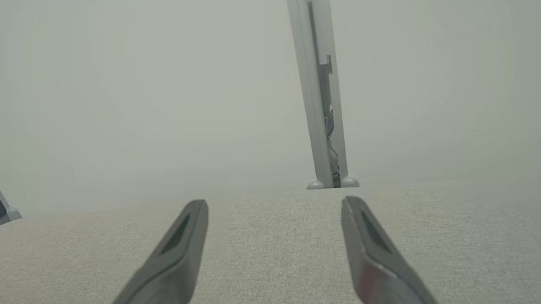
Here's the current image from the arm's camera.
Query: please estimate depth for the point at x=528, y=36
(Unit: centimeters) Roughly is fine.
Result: Roughly 56 centimeters from the viewpoint.
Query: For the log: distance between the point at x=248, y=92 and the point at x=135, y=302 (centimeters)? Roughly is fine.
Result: roughly 66 centimeters
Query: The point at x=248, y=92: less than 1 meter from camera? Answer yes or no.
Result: Yes.
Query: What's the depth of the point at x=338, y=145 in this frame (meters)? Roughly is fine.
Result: The camera is 0.72 meters from the point at x=338, y=145.
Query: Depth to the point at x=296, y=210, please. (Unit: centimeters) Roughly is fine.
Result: Around 40 centimeters.
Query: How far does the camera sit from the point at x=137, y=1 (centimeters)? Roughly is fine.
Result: 70 centimeters.
